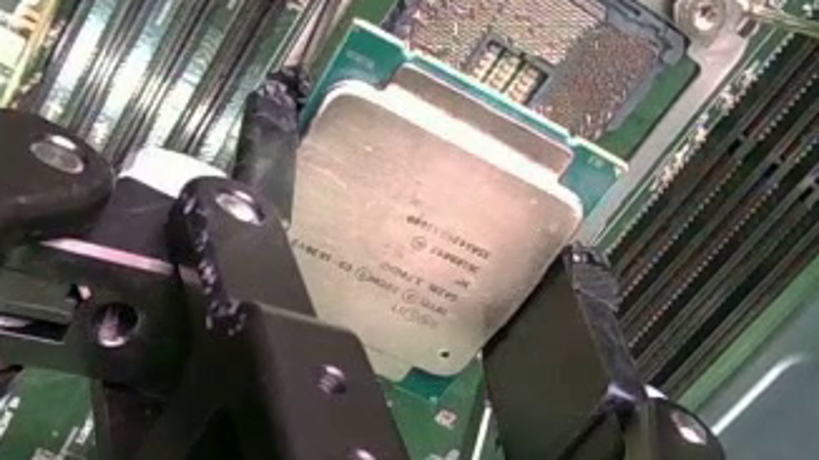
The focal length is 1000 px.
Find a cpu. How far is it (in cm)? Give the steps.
Pixel: (428, 232)
Opposite edges: (295, 154), (535, 285)
Span in pixels = sqrt((535 - 295)**2 + (285 - 154)**2) = 273 px
True span ~ 4.2 cm
Distance = focal length * true span / span in pixels = 1000 * 4.2 / 273 = 15.4 cm
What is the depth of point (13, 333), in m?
0.102
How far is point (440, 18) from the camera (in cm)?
18.6
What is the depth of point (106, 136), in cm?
19.7
